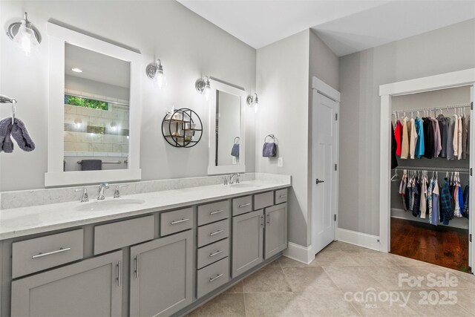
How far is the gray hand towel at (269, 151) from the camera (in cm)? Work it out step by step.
Edge pixels: (269, 142), (269, 157)
True span ≈ 19.7 cm
Span in the image = 157 − 142 = 15 px
Focal length ≈ 230 px
Depth = focal length × true span / span in the image = 230 × 19.7 / 15 = 302.1 cm
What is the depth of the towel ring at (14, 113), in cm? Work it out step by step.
Edge pixels: (13, 98), (13, 123)
True span ≈ 13.7 cm
Span in the image = 123 − 98 = 25 px
Depth = focal length × true span / span in the image = 230 × 13.7 / 25 = 126.0 cm
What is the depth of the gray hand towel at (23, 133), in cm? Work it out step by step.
Edge pixels: (13, 118), (31, 151)
True span ≈ 21.0 cm
Span in the image = √((31 − 13)² + (151 − 118)²) = 38 px
Depth = focal length × true span / span in the image = 230 × 21.0 / 38 = 127.1 cm
